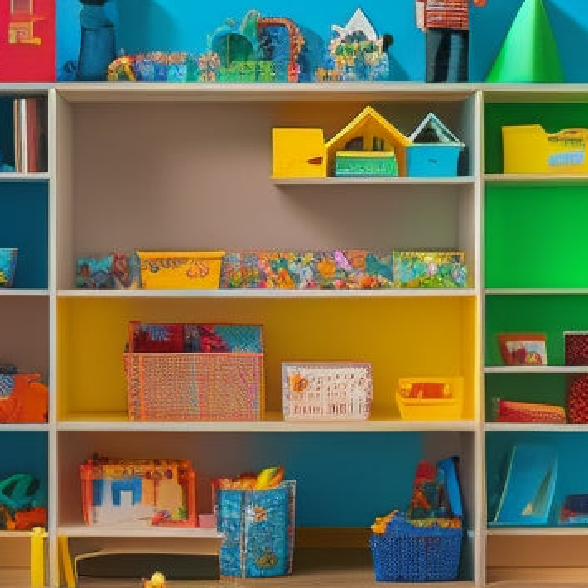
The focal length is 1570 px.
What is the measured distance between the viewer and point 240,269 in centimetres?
577

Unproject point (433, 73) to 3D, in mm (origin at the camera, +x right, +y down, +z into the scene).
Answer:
(503, -798, 5759)

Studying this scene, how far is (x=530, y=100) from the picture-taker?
590 centimetres

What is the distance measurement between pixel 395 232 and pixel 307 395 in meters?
0.78

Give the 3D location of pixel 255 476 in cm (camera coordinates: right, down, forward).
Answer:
(-14, 69, 596)

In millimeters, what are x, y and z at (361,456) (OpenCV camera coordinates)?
(260, 622, 6025)

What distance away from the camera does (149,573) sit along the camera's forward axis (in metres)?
5.65

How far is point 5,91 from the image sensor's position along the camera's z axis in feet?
18.4

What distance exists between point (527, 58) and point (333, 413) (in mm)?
1453

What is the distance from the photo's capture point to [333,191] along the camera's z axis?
5.99 meters

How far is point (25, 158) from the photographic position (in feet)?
18.3

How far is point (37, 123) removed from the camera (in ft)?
18.3

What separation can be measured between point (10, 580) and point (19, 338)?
37.0 inches

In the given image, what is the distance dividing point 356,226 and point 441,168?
1.57ft

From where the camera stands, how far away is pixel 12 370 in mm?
5954

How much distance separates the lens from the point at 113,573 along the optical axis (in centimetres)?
569

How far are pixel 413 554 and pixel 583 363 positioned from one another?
950mm

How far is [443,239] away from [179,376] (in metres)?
1.19
